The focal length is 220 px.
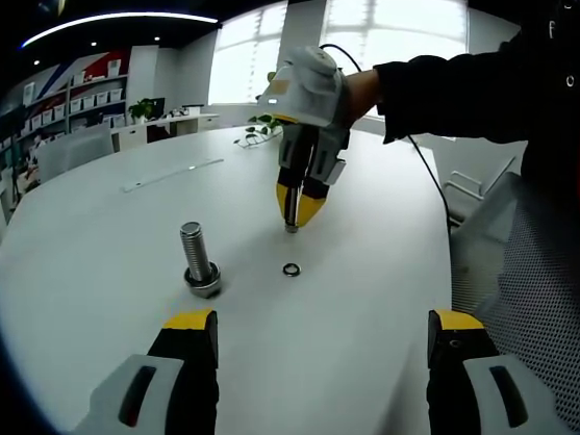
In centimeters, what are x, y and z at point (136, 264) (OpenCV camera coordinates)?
(-18.3, 5.4, 21.1)

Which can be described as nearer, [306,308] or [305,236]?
[306,308]

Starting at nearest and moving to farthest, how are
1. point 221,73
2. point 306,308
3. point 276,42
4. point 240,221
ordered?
point 306,308 < point 240,221 < point 276,42 < point 221,73

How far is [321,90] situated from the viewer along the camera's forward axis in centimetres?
16.4

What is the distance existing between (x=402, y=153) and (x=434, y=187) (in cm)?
53.8

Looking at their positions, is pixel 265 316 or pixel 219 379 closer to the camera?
pixel 219 379

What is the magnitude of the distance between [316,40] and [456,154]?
2211 millimetres

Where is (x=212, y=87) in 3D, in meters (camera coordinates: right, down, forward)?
(-1.545, -2.456, 3.534)

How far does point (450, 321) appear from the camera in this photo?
78 millimetres

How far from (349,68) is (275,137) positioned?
197.0 cm

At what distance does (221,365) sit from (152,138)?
365.2 cm

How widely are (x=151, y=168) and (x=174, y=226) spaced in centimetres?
36.8

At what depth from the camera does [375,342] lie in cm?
15.2

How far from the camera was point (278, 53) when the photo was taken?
253.5 cm

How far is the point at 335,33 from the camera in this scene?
2.017 m

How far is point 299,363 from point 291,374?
11 millimetres

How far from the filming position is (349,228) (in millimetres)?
314

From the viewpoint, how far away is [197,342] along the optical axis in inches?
2.99

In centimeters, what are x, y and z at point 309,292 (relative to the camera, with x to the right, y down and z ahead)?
(1.8, 7.3, 20.4)

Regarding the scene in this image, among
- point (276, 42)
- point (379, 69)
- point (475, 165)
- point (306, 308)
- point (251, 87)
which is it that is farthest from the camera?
point (251, 87)

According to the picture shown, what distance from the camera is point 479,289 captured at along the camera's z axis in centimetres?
17.5

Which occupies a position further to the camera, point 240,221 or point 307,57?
point 240,221

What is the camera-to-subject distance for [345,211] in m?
0.361
